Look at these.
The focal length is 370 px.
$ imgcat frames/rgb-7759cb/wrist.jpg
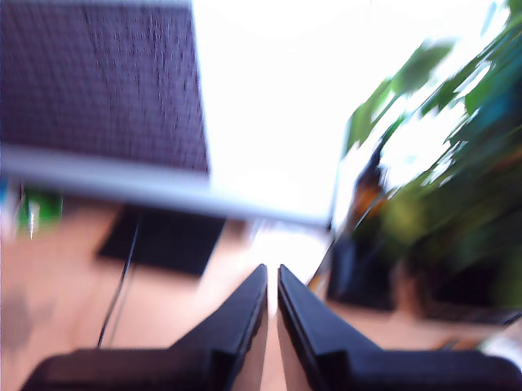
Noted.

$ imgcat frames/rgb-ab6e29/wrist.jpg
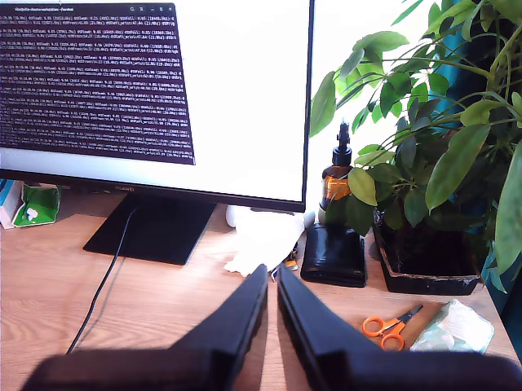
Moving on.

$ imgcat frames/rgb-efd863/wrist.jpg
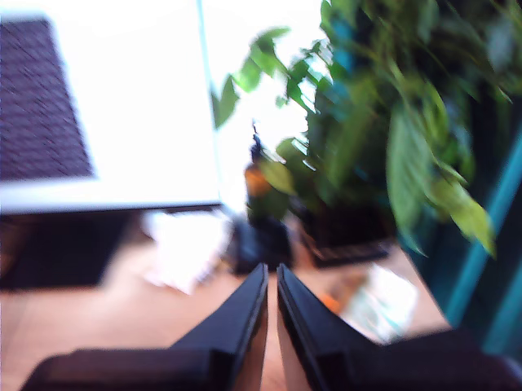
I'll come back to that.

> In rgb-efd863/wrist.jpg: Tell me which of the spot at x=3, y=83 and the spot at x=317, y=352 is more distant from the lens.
spot at x=3, y=83
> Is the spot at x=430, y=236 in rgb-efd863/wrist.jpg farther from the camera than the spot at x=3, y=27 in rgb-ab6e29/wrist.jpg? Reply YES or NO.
YES
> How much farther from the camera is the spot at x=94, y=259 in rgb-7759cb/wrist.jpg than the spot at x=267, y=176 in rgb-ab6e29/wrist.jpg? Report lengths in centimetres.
12.4
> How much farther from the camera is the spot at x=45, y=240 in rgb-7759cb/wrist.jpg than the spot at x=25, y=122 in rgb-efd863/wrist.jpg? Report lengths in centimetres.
22.4
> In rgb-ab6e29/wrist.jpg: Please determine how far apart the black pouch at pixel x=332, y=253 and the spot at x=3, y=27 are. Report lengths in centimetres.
52.9
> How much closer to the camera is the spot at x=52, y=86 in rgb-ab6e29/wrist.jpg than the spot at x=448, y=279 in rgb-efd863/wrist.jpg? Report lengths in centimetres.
26.9
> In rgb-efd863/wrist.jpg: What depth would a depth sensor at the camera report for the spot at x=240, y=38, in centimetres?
44.5
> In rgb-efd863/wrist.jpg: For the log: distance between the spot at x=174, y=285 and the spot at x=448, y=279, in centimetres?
55.5
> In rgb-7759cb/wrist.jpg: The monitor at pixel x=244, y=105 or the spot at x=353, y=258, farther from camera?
spot at x=353, y=258
